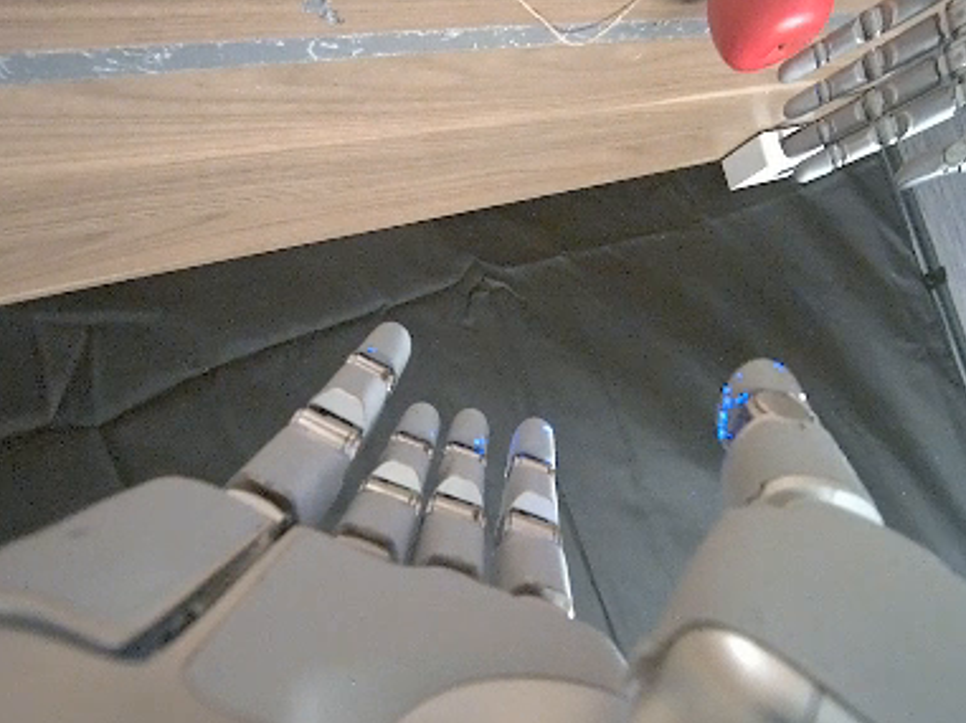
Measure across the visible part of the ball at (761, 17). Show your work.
Physical size ≈ 7.1 cm
Endpoints: (708, 17), (827, 17)
Apparent size = 827 − 708 = 119 px
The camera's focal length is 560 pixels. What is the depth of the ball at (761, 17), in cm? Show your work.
Distance = focal length × physical size ÷ apparent size = 560 × 7.1 ÷ 119 = 33.4 cm
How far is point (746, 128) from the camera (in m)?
0.74
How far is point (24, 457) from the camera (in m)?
0.47
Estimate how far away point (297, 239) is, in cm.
54.8
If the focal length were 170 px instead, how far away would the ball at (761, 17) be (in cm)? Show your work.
Distance = focal length × physical size ÷ apparent size = 170 × 7.1 ÷ 119 = 10.1 cm
